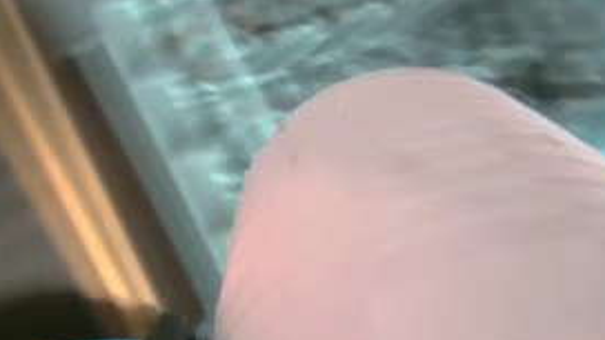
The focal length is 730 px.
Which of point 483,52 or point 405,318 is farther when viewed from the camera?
point 483,52

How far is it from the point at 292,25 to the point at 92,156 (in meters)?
0.17

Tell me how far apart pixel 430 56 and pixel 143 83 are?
0.28 meters

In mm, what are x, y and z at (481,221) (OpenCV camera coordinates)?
(16, 4, 67)

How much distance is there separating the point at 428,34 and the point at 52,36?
0.30 m

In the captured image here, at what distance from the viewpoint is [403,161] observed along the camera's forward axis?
0.09 m

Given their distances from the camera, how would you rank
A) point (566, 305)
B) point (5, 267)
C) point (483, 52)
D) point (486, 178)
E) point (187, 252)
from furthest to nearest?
point (483, 52) → point (187, 252) → point (5, 267) → point (486, 178) → point (566, 305)

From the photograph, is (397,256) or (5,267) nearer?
(397,256)

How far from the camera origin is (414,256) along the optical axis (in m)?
0.07

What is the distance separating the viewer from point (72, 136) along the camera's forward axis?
34.0cm

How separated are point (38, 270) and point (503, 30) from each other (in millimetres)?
432

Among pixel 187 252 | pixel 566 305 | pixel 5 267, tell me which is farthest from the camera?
pixel 187 252

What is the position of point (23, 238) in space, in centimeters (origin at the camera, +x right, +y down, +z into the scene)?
(-12.5, 3.1, 31.6)

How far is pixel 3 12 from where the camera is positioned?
1.104ft

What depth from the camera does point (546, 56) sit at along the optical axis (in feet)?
2.06

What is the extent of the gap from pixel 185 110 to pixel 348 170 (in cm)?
23.2

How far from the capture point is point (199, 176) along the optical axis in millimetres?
315

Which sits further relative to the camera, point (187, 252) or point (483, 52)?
point (483, 52)

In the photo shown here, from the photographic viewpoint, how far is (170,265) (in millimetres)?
347

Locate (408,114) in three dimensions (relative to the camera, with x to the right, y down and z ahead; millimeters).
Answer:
(14, -8, 98)

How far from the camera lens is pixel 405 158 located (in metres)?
0.09

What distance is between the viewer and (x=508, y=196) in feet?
0.23

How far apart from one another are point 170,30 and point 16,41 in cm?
9.2
